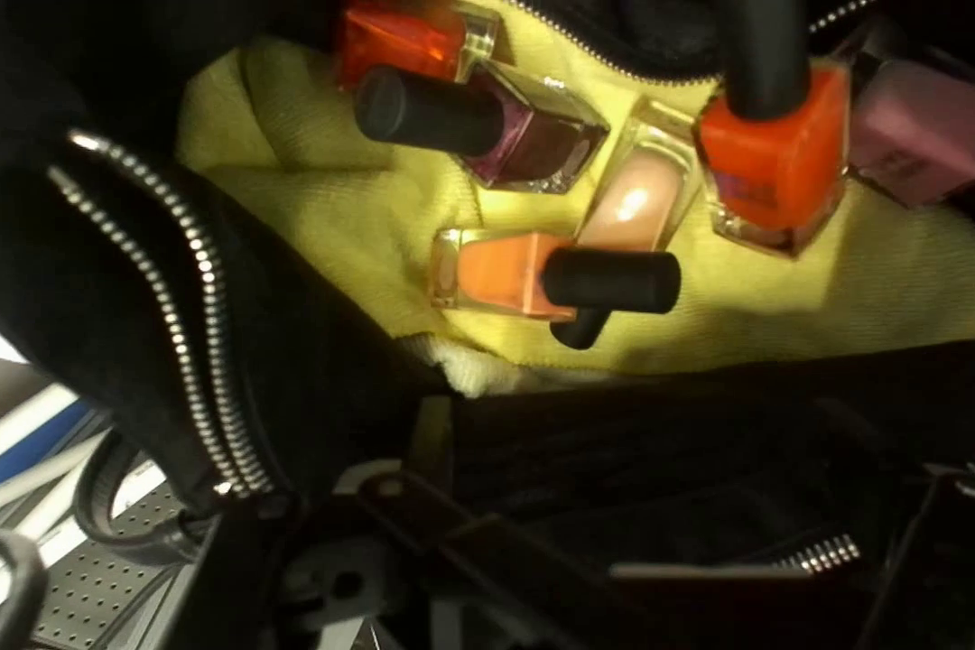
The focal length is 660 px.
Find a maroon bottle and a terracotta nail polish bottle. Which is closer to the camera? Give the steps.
Maroon bottle: pixel (508, 123), depth ≈ 17.3 cm
Terracotta nail polish bottle: pixel (774, 123), depth ≈ 14.9 cm
Depths: 14.9 < 17.3
Answer: terracotta nail polish bottle
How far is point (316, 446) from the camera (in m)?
0.16
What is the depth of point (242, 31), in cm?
14.8
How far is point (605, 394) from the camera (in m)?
0.20
